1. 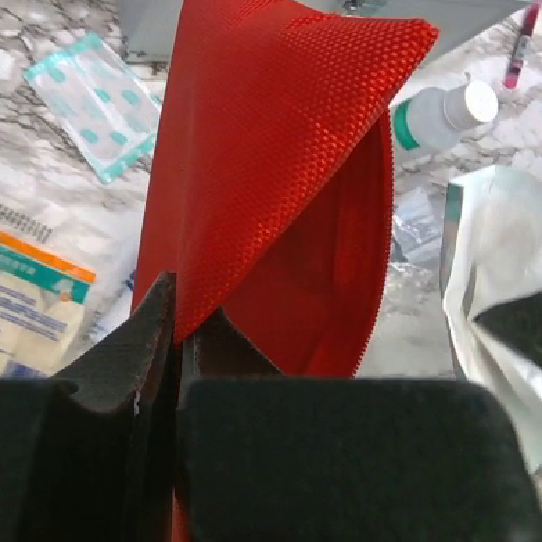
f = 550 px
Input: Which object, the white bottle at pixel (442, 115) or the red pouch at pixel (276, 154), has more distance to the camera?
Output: white bottle
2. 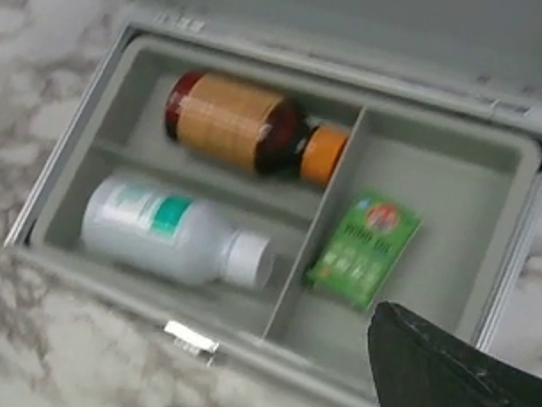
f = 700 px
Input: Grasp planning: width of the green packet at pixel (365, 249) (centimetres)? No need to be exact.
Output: 3
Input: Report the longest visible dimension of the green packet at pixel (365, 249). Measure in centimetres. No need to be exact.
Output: 6
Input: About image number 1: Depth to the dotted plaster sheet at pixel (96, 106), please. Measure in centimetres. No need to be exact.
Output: 36
